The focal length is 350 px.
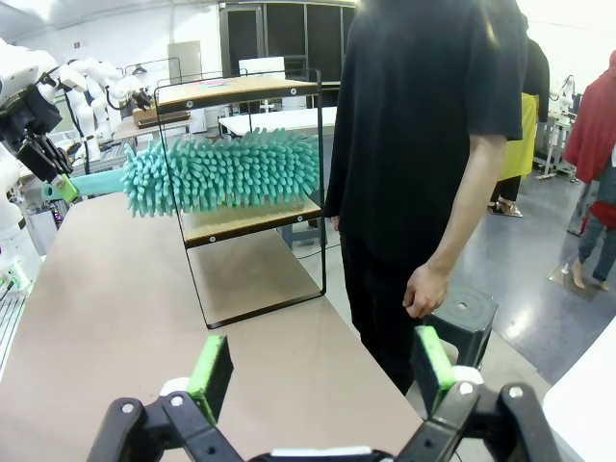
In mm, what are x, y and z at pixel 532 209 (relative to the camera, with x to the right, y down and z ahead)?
(2087, -287, 2760)

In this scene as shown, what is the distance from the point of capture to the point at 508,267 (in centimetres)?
201.1

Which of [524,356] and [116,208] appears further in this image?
[524,356]

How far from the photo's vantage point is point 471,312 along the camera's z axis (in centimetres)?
113.1

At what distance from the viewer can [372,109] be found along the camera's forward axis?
600mm

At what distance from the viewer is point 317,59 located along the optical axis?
24.758ft

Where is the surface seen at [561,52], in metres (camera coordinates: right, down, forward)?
(3.709, -2.755, 3.560)

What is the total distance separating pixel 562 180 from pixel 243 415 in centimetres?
458.6

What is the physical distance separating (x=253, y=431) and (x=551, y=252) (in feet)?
8.31

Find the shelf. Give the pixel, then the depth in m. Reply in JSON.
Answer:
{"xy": [241, 90], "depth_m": 0.377}

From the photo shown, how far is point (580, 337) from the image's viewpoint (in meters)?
1.39

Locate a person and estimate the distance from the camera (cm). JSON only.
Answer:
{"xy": [423, 145], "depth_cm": 54.5}

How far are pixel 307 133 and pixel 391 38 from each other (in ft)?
4.57

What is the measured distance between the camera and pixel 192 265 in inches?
26.92

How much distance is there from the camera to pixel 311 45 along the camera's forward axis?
24.155ft

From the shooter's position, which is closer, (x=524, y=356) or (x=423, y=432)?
(x=423, y=432)

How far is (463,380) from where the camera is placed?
0.317ft

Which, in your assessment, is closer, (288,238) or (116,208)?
(116,208)

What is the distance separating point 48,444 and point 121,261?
462 mm
